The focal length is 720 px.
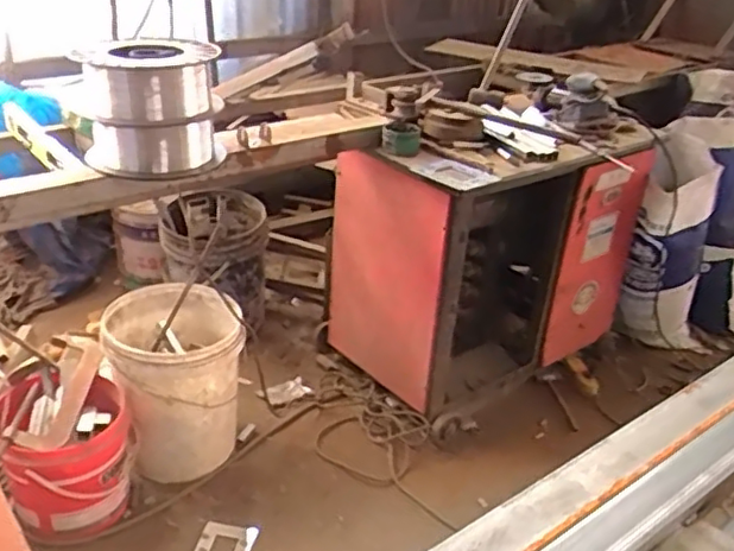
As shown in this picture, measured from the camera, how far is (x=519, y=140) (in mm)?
1596

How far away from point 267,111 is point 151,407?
109.0cm

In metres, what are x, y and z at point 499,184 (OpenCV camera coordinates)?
(0.286, -0.196, 1.556)

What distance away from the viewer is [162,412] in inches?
57.84

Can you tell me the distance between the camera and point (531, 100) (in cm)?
192.5

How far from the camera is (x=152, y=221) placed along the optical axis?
6.520 ft

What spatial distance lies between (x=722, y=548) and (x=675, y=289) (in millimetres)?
1555

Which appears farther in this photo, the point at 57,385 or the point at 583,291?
the point at 583,291

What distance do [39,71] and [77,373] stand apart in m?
1.389

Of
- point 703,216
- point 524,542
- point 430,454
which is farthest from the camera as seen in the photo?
point 703,216

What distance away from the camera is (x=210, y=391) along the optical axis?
1.516 meters

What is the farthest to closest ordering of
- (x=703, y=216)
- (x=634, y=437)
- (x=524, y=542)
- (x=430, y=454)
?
(x=703, y=216)
(x=430, y=454)
(x=634, y=437)
(x=524, y=542)

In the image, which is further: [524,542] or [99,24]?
[99,24]

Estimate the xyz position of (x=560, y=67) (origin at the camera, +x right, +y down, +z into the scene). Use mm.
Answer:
(746, -806, 2783)

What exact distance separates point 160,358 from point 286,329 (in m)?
0.694

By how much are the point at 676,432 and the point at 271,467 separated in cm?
117.1

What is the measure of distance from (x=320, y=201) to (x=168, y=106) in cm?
124.6

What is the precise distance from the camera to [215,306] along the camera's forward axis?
1.664 meters

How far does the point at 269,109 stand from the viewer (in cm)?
221.6

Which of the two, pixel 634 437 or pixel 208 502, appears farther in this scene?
pixel 208 502

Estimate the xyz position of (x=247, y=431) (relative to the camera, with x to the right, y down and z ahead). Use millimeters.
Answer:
(-287, 375, 1731)

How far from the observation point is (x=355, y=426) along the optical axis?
1785 millimetres

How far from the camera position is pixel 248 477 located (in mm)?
1605
